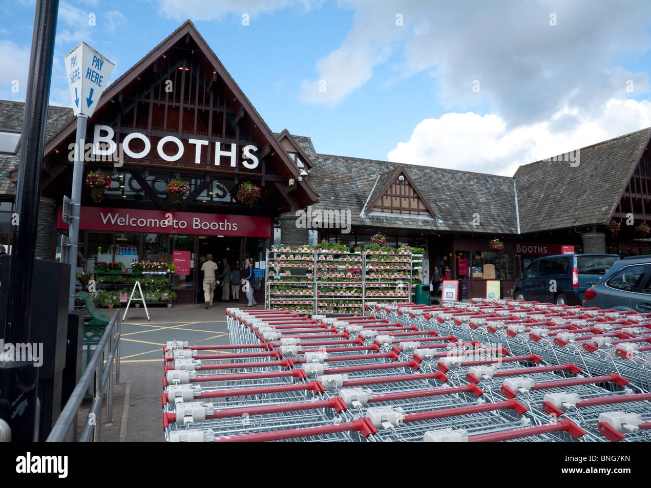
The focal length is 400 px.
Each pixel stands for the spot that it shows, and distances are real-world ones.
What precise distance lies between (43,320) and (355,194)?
17.3 meters

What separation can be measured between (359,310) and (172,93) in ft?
30.5

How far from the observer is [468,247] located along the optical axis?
2064 centimetres

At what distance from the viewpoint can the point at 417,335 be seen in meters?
3.89

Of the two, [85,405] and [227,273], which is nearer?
[85,405]

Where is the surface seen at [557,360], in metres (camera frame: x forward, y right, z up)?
(3.40, 1.95, -0.98)

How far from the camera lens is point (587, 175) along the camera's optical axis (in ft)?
67.0

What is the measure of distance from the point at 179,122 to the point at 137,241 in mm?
4500

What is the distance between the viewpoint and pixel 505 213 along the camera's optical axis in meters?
22.3

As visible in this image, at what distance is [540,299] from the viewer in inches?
553

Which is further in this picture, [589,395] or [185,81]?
[185,81]

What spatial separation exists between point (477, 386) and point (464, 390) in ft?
0.26

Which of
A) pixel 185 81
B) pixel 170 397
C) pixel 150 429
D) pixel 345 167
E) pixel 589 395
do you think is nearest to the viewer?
pixel 170 397

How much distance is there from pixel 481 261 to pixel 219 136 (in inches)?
574

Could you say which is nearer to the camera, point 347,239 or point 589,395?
point 589,395

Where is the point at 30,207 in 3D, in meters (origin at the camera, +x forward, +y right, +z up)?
(2.39, -1.75, 0.22)

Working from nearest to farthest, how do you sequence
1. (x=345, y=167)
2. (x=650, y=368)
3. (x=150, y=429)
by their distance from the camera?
1. (x=650, y=368)
2. (x=150, y=429)
3. (x=345, y=167)

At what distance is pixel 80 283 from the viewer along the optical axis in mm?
13421

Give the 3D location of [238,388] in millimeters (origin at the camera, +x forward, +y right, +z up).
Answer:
(2327, -500, -836)

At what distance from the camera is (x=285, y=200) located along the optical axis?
1437cm

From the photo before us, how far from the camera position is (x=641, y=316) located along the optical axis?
16.2ft

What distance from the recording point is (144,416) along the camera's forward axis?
4313 millimetres
